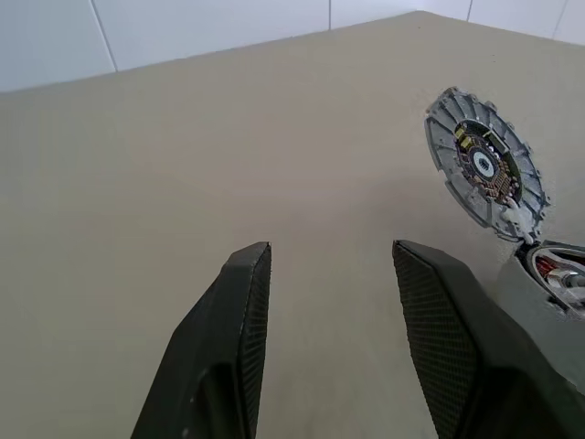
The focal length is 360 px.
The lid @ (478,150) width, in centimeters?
4.9 centimeters
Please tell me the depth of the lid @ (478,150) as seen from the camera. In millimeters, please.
197 millimeters
